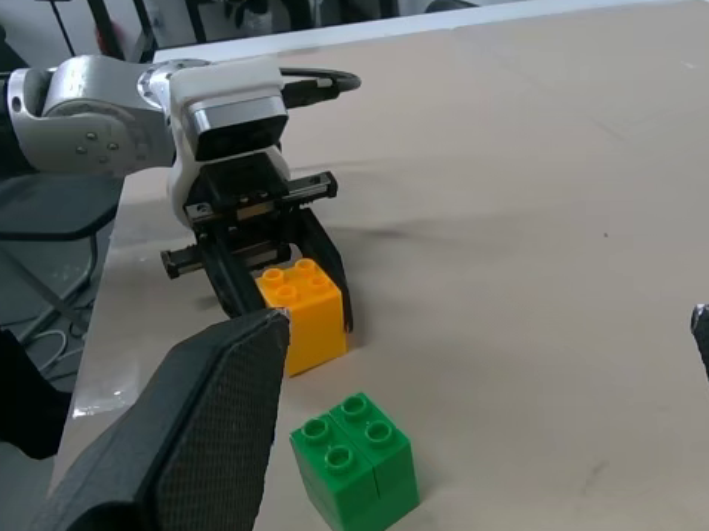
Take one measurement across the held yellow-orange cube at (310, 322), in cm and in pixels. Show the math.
Real span ≈ 4.8 cm
Opposite edges: (291, 265), (324, 362)
Apparent span = √((324 − 291)² + (362 − 265)²) = 102 px
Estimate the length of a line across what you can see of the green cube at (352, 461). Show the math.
Real span ≈ 4.7 cm
Opposite edges: (318, 416), (397, 520)
Apparent span = √((397 − 318)² + (520 − 416)²) = 131 px
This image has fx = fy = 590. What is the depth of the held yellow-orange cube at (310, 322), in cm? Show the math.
Depth = focal length × real span / apparent span = 590 × 4.8 / 102 = 27.8 cm
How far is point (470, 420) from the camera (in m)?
0.244
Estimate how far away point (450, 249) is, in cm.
35.0
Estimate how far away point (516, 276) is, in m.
0.325
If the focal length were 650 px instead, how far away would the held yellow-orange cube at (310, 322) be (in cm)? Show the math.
Depth = focal length × real span / apparent span = 650 × 4.8 / 102 = 30.6 cm
